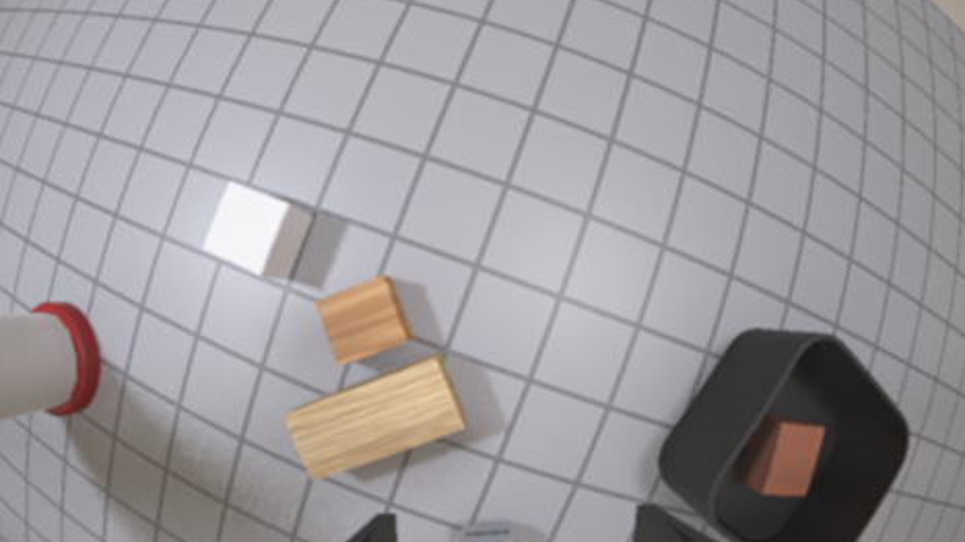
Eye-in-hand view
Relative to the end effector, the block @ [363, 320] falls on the left.
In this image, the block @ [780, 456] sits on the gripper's right.
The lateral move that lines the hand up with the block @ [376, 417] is 6.4 cm left.
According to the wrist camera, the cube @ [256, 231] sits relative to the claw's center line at 9.6 cm up.
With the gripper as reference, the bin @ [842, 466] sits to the right.
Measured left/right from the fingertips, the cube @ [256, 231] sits 13.0 cm left.
